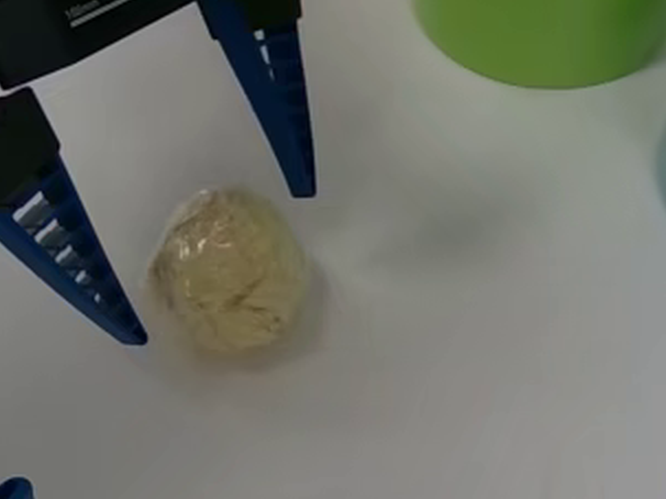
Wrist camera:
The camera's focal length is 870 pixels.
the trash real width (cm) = 5.9
